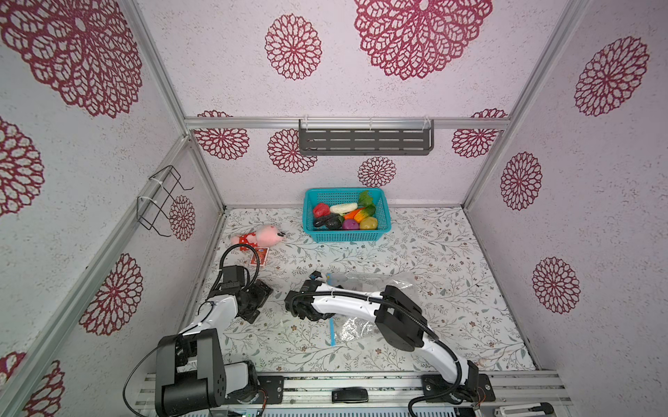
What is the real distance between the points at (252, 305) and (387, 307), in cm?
41.9
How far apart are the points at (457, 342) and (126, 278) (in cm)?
100.7
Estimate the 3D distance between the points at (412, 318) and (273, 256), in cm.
70.1
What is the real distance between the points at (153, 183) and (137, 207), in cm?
10.7
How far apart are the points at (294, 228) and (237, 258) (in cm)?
27.0
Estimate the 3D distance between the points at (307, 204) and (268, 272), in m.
0.33
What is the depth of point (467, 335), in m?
0.86
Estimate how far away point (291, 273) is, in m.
1.01
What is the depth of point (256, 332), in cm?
86.0
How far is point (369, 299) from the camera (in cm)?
57.1
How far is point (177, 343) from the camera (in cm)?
45.8
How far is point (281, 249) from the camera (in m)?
1.08
